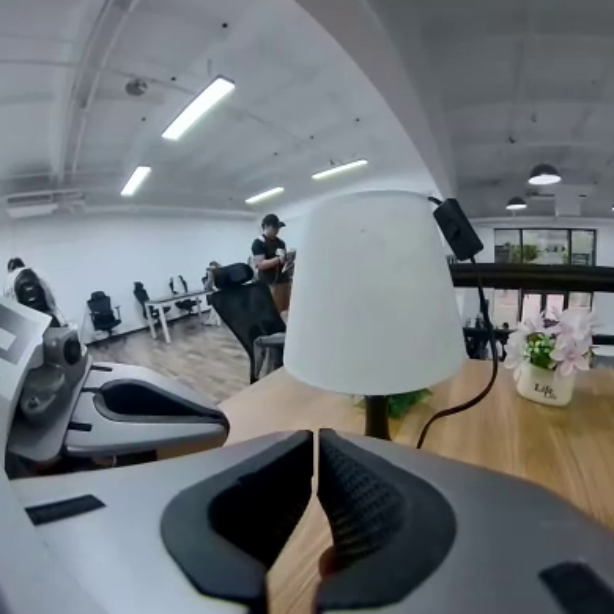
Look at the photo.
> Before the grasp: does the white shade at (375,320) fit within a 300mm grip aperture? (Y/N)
Y
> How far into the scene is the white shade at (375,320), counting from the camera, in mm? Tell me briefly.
The camera is separated from the white shade at (375,320) by 198mm.
